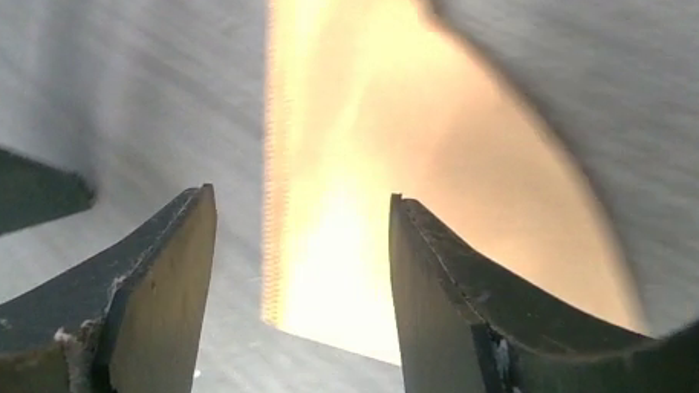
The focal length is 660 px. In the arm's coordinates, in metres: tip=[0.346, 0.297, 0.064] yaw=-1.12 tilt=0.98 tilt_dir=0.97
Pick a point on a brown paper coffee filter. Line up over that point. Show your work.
Brown paper coffee filter: at (399, 118)
Where the gripper would land: (400, 181)
Offset right in the picture: about 0.000 m
Offset up in the picture: about 0.018 m
Picture right, in the arm's axes = (cos(yaw), sin(yaw)) = (cos(-1.12), sin(-1.12)) = (0.436, -0.900)
Picture up, in the arm's axes = (-sin(yaw), cos(yaw)) = (0.900, 0.436)
Move = offset right * picture right + offset up * picture up = 0.000 * (0.436, -0.900) + 0.018 * (0.900, 0.436) = (0.016, 0.008) m
Target = tip + move = (0.346, 0.297) + (0.016, 0.008) = (0.362, 0.305) m
Distance to move = sqrt(0.016^2 + 0.008^2) = 0.018 m
Lined up to begin with (within 0.02 m)? 0.018 < 0.02, so yes
